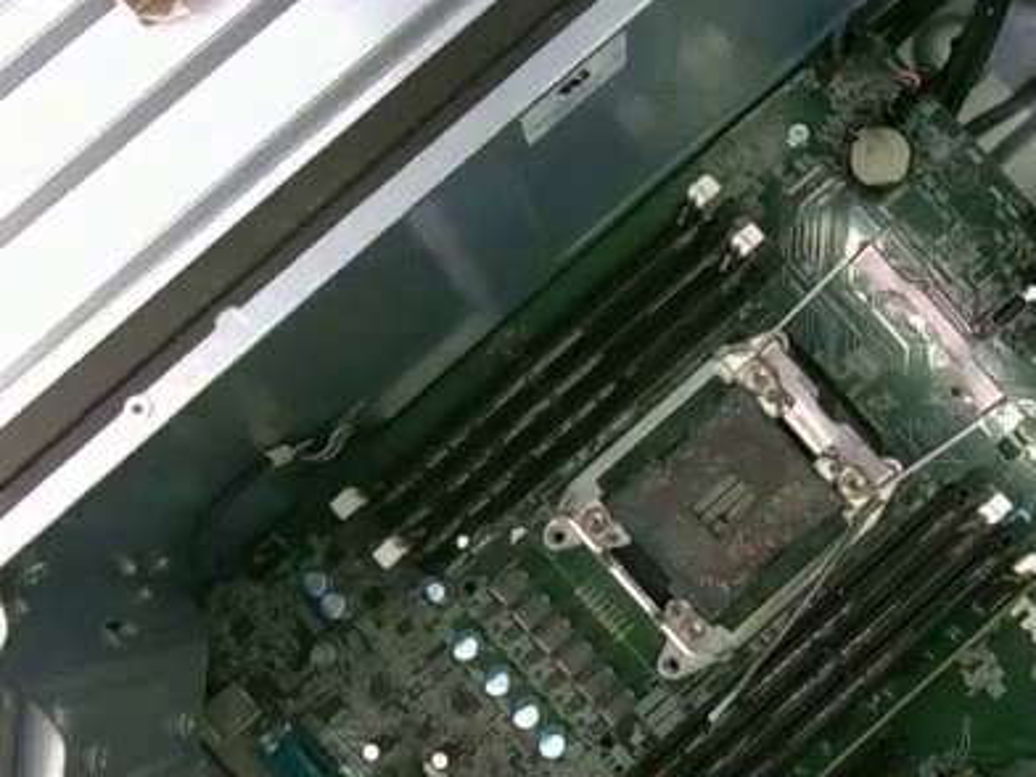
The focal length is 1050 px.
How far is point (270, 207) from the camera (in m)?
0.188
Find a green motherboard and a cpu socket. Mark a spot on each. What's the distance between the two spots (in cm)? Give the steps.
Green motherboard: pixel (815, 490), depth ≈ 33.8 cm
Cpu socket: pixel (714, 508), depth ≈ 33.9 cm
Gap in the image plane ≈ 3.3 cm
Depth gap = 33.9 − 33.8 = 0.1 cm
Total distance = √(gap in the image plane² + depth gap²) = √(3.3² + 0.1²) = 3.3 cm
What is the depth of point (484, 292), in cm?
30.9
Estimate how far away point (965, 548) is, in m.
0.338
